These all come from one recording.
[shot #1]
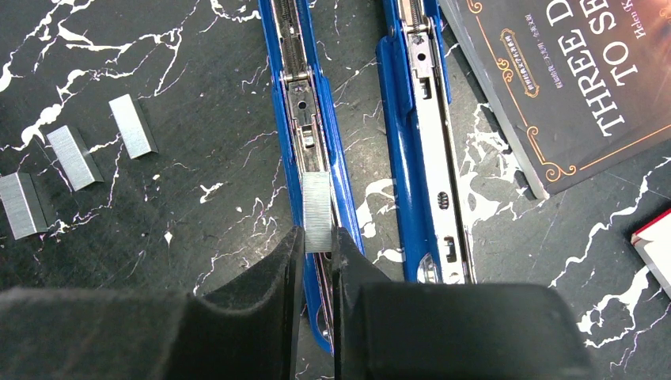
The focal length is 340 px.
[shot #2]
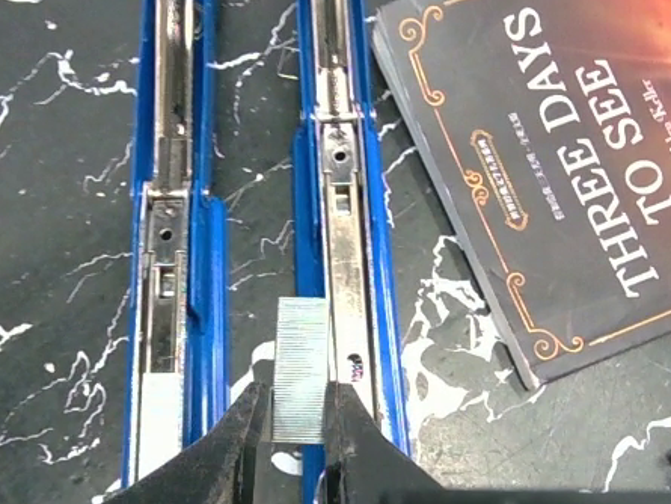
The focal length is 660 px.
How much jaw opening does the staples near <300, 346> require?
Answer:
Maybe 1.2 cm.
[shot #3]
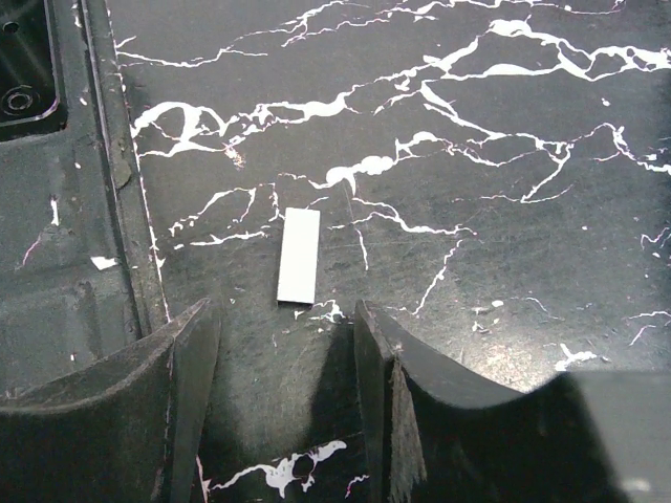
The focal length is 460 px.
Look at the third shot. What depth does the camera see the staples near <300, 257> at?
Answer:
The depth is 15.7 cm.
